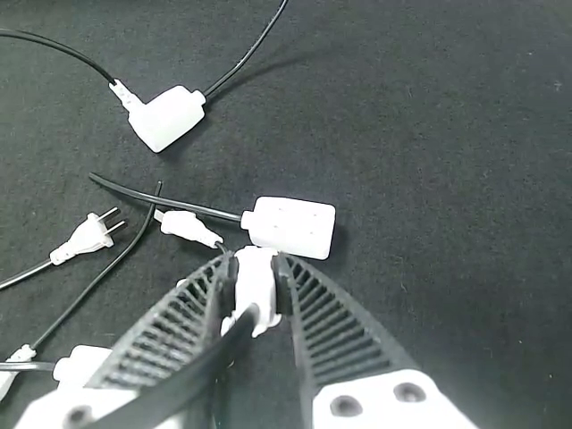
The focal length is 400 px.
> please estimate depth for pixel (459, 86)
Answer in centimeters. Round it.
29
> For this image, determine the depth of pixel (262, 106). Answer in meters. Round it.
0.30
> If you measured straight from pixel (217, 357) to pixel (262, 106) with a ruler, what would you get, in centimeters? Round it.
24
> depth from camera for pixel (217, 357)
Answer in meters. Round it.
0.09
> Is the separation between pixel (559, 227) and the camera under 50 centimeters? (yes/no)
Yes
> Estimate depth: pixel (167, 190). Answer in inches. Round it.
11
